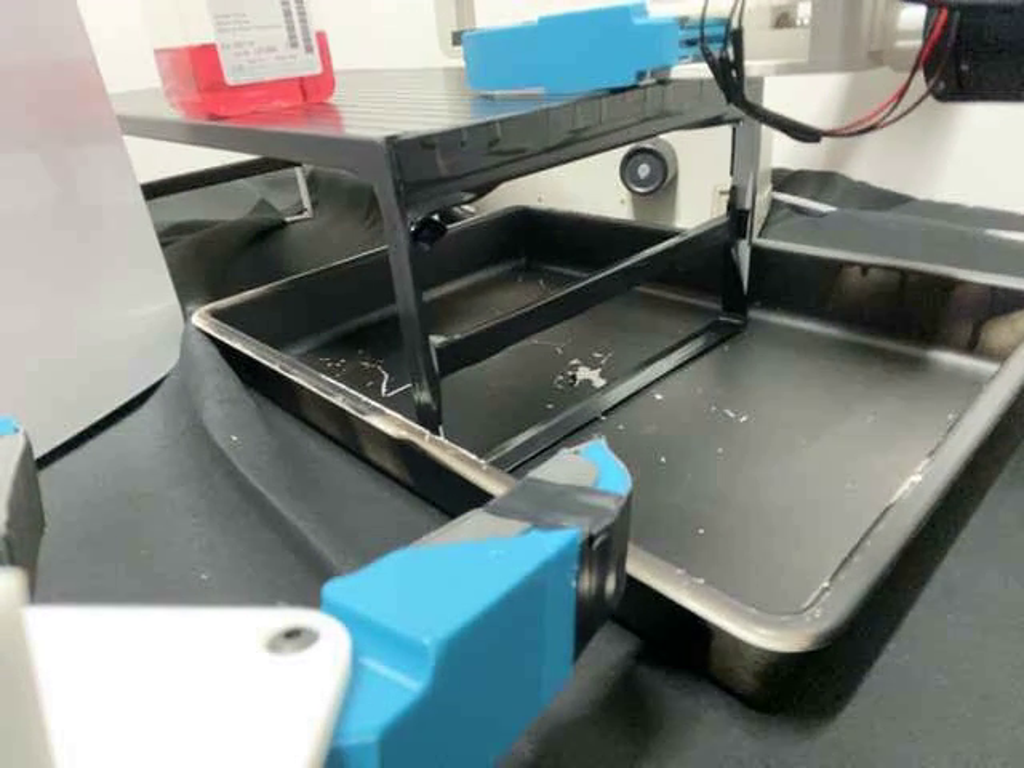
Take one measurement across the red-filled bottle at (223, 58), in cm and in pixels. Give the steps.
Real size ≈ 9.0 cm
Edges: (157, 58), (330, 58)
Apparent size = 330 - 157 = 173 px
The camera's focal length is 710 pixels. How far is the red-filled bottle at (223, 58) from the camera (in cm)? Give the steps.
Depth = focal length × real size / apparent size = 710 × 9.0 / 173 = 36.9 cm
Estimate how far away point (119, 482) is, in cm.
35.9
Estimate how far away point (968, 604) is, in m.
0.251
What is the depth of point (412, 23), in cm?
94.9
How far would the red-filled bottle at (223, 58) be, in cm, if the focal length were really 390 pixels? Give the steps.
Depth = focal length × real size / apparent size = 390 × 9.0 / 173 = 20.3 cm
